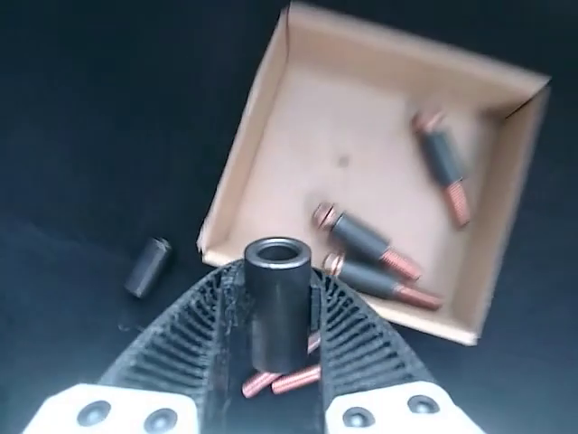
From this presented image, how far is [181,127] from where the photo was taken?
30.1 centimetres

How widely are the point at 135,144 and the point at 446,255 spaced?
0.233m

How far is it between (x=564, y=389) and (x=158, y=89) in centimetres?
34.5

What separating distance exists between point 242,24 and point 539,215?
0.819ft

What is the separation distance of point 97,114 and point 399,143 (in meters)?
0.220

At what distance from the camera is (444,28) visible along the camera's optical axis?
0.977 feet

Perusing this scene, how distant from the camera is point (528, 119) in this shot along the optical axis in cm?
25.8

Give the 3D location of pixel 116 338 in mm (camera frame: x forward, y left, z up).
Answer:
(285, 116, -88)

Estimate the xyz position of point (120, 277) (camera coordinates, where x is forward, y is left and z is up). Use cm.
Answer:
(29.0, 11.5, -4.7)

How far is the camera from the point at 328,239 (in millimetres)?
281

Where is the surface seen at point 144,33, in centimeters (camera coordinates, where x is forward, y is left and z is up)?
(31.0, 10.5, 13.3)

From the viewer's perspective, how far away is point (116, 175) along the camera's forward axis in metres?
0.299

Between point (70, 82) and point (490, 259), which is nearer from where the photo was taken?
point (490, 259)

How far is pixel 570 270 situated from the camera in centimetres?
27.2

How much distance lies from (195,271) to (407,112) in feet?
0.609

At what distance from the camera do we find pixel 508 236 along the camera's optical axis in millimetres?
277

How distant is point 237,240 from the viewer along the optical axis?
283 mm

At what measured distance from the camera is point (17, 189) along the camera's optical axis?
0.989 ft

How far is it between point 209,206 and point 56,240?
0.113 m
